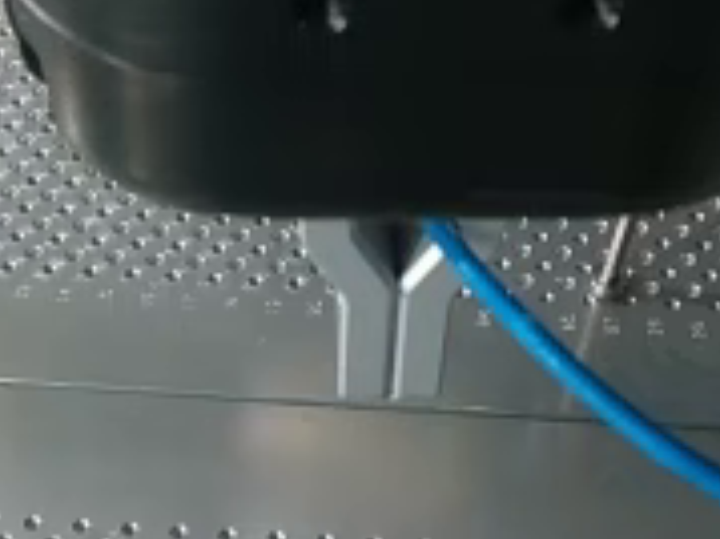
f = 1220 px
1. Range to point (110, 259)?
0.592 meters
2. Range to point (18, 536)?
0.486 meters
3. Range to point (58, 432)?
0.521 meters
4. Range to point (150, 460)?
0.515 meters
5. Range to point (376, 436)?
0.530 meters
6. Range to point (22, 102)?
0.665 meters
